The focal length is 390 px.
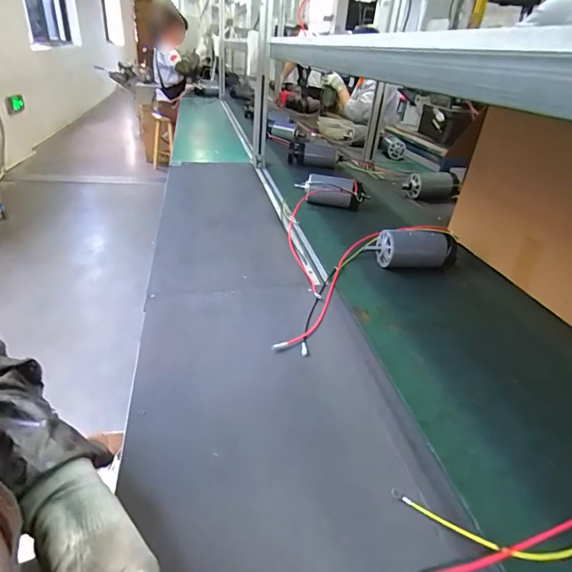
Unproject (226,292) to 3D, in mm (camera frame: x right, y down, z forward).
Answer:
(-107, 11, 704)

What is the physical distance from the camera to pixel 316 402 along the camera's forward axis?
49.7 centimetres

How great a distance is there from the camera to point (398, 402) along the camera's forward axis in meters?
0.51

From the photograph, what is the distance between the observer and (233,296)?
27.57 inches

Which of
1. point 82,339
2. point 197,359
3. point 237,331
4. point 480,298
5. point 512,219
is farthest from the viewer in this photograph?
point 82,339

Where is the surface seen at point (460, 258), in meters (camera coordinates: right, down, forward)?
(0.387, -0.061, 0.874)

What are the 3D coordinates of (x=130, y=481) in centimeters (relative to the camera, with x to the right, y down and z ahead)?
(-15.1, 18.9, 38.0)

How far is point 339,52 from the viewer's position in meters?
0.67

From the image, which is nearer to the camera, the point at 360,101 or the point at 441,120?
the point at 441,120

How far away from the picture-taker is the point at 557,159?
761 millimetres

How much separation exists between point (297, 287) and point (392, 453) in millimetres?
359

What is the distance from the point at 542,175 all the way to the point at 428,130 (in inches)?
40.17

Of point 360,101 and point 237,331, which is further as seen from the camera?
point 360,101

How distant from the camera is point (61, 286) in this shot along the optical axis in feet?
7.87

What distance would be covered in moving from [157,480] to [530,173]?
89.4 centimetres

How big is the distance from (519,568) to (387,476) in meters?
0.13

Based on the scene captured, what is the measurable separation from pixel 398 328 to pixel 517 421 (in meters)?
0.22

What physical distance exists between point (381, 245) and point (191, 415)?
53.8 cm

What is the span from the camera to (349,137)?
6.196 feet

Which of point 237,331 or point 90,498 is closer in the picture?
point 90,498

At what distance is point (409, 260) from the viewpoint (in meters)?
0.86

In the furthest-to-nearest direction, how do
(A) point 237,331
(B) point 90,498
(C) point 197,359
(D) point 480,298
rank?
(D) point 480,298 > (A) point 237,331 > (C) point 197,359 > (B) point 90,498

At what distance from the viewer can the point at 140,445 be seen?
424mm
